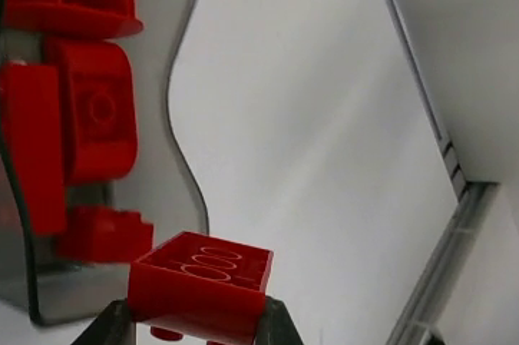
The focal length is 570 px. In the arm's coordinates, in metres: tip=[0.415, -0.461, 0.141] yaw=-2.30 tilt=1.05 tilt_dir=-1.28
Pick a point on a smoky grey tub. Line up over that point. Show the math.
Smoky grey tub: at (151, 80)
Where the gripper would land: (173, 316)
Offset right in the picture ≈ 0.081 m (as if seen from straight overhead; perspective puts the point's pixel left of the landing spot)
Offset up in the picture ≈ 0.097 m
Picture right, in the arm's axes = (cos(yaw), sin(yaw)) = (cos(-2.30), sin(-2.30)) = (-0.666, -0.746)
Picture up, in the arm's axes = (-sin(yaw), cos(yaw)) = (0.746, -0.666)
Move = offset right × picture right + offset up × picture up = 0.081 × (-0.666, -0.746) + 0.097 × (0.746, -0.666) = (0.018, -0.125) m
Goal = tip + move = (0.415, -0.461) + (0.018, -0.125) = (0.433, -0.586) m
Length of the move = √(0.018² + (-0.125)²) = 0.126 m
Lined up before the move (within 0.02 m)? 0.126 ≥ 0.02, so no
